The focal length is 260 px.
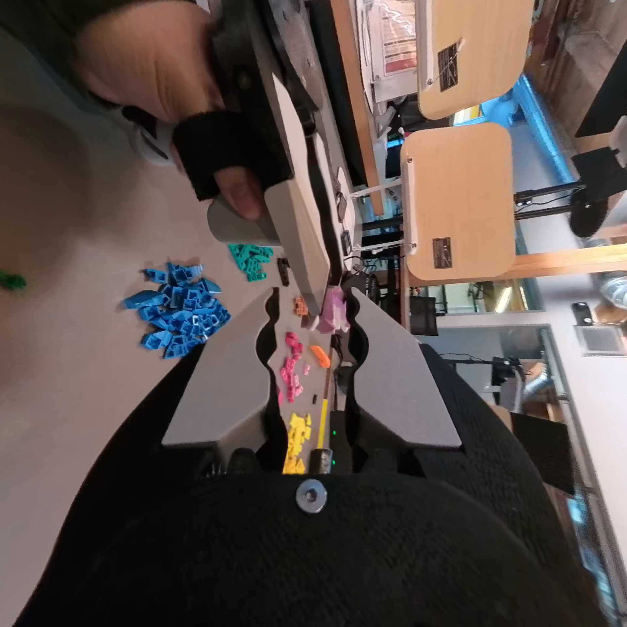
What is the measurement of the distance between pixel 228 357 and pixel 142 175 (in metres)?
0.171

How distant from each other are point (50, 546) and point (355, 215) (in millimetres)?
836

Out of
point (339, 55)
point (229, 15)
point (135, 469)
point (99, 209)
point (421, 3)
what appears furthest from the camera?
point (339, 55)

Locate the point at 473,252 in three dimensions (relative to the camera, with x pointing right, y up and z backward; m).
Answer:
(0.361, 0.138, -0.594)

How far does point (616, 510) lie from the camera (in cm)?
252.1

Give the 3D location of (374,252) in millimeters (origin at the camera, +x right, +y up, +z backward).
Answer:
(145, 144, -624)

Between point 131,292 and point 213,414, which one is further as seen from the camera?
point 131,292

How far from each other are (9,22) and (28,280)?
0.108 m

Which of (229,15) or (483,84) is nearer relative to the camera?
(229,15)

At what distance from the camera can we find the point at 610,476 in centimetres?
263.5

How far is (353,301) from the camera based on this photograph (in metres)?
0.121

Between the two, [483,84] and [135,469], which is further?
[483,84]

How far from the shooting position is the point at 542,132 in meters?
3.903

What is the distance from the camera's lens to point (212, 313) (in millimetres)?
232

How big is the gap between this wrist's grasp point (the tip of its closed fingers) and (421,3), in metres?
0.690

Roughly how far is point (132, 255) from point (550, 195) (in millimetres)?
5247

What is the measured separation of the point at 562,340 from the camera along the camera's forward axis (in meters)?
3.290

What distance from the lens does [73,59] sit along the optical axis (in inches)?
4.45

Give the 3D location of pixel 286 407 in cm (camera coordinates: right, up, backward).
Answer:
(-3.6, -12.8, -35.7)

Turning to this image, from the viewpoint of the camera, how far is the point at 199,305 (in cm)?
20.8

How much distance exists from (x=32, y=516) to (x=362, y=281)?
2.252ft

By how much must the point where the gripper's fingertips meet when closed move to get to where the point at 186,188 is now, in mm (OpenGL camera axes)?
(-104, 89, -63)

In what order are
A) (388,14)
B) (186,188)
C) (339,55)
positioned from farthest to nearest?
(388,14) > (339,55) > (186,188)

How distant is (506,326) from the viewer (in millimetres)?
3603

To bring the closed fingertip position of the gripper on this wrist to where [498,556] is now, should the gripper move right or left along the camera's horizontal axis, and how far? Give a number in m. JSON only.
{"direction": "right", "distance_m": 0.030}

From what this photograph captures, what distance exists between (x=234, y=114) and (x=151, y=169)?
11.9 cm

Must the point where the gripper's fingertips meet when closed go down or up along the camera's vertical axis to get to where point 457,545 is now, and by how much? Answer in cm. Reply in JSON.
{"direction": "down", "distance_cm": 5.2}
